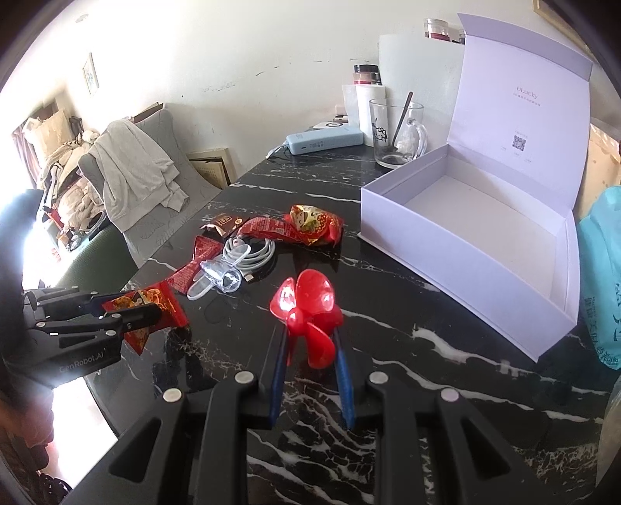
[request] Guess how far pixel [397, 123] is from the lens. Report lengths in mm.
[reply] It's 285 millimeters away.
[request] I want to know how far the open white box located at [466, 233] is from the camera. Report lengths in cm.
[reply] That's 23.0 centimeters.
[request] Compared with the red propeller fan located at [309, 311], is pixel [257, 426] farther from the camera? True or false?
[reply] false
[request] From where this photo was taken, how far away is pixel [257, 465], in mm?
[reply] Close to 117 millimeters.
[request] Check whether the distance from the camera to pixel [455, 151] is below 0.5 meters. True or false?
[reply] true
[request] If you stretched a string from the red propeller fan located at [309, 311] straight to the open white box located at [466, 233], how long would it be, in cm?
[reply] Roughly 22.1 centimeters in a straight line.
